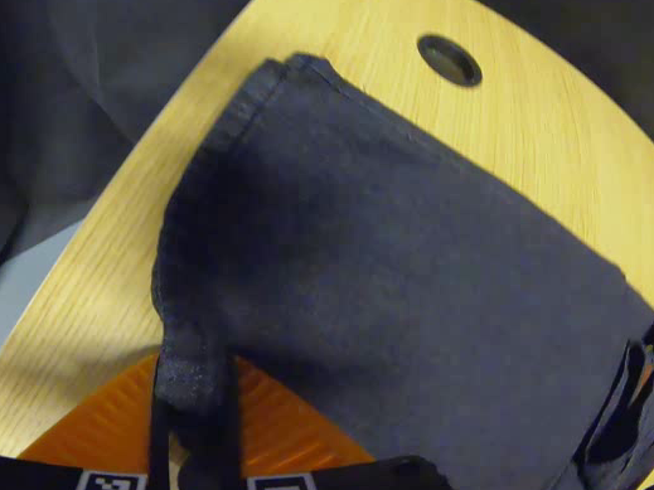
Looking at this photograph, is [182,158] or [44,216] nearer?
[182,158]

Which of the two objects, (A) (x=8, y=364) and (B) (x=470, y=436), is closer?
(A) (x=8, y=364)

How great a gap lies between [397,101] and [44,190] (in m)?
0.683

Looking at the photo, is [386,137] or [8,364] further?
[386,137]

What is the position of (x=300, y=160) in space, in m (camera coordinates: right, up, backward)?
(-0.011, 0.042, -0.173)

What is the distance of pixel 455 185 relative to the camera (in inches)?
7.84

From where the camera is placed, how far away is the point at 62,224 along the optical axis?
0.764 m

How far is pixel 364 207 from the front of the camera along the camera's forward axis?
0.176 m

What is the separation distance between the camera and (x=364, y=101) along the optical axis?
0.196 m

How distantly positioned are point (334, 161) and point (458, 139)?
0.313 feet

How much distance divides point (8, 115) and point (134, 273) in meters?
0.475

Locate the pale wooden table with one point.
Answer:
[562,130]

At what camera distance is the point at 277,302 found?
0.493ft

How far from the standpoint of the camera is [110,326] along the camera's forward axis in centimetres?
13.0

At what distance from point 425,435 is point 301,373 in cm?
6.6

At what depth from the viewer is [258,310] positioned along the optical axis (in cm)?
14.7

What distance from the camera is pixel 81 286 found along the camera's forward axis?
129mm

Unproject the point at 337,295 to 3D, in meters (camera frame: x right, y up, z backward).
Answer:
(0.005, -0.022, -0.159)
